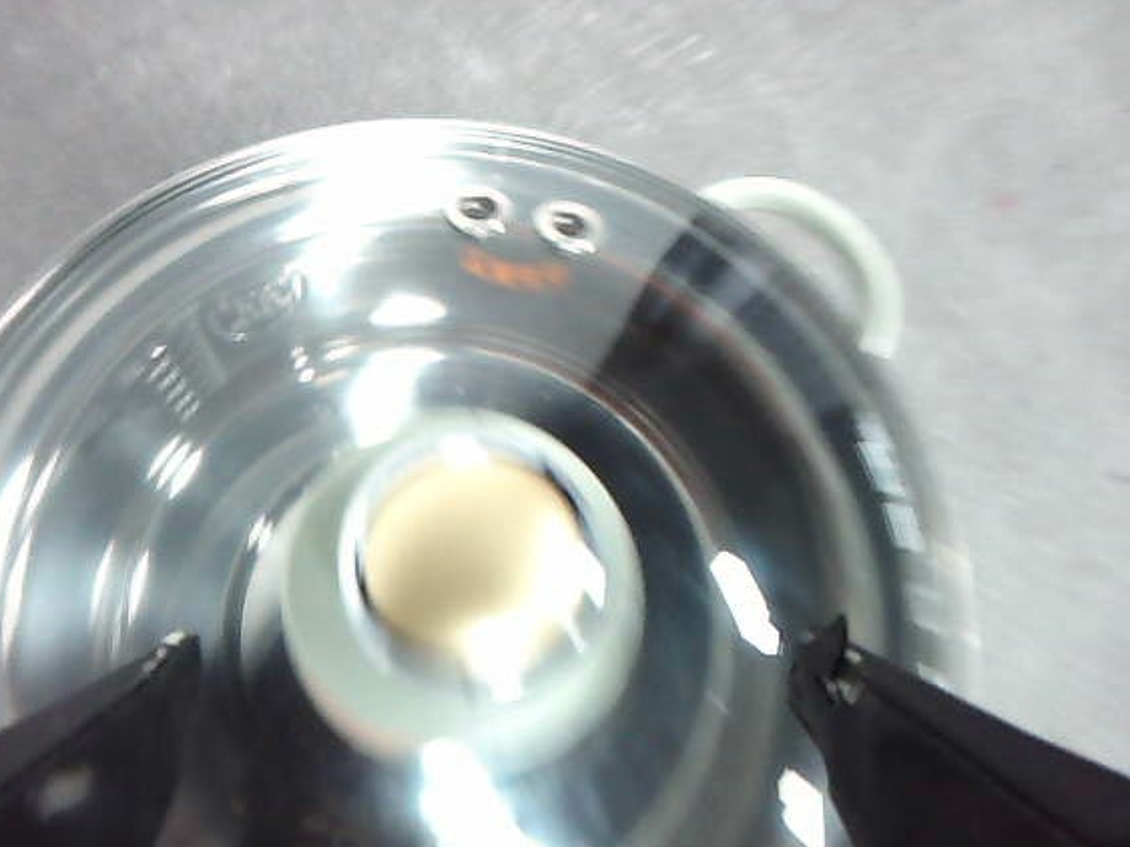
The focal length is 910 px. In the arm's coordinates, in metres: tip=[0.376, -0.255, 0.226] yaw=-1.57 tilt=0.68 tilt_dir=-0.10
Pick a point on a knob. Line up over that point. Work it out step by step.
Knob: pixel (478, 569)
Where the gripper would land: (485, 686)
Offset right in the picture: about -0.002 m
Offset up in the picture: about 0.019 m
Picture right, in the arm's axes = (cos(yaw), sin(yaw)) = (cos(-1.57), sin(-1.57)) = (0.001, -1.000)
Picture up, in the arm's axes = (-sin(yaw), cos(yaw)) = (1.000, 0.001)
Move = offset right * picture right + offset up * picture up = -0.002 * (0.001, -1.000) + 0.019 * (1.000, 0.001) = (0.019, 0.002) m
New position = tip + move = (0.376, -0.255) + (0.019, 0.002) = (0.395, -0.253) m
Length of the move = sqrt(0.019^2 + 0.002^2) = 0.019 m
Lined up to begin with (within 0.02 m)? 0.019 < 0.02, so yes
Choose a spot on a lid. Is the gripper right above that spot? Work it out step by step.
Lid: pixel (245, 356)
Where the gripper would land: (485, 686)
Offset right in the picture: about -0.065 m
Offset up in the picture: about 0.099 m
Picture right, in the arm's axes = (cos(yaw), sin(yaw)) = (cos(-1.57), sin(-1.57)) = (0.001, -1.000)
Picture up, in the arm's axes = (-sin(yaw), cos(yaw)) = (1.000, 0.001)
Move = offset right * picture right + offset up * picture up = -0.065 * (0.001, -1.000) + 0.099 * (1.000, 0.001) = (0.099, 0.065) m
New position = tip + move = (0.376, -0.255) + (0.099, 0.065) = (0.475, -0.190) m
Length of the move = sqrt(0.099^2 + 0.065^2) = 0.118 m
Lined up (within 0.02 m)? 0.118 >= 0.02, so no
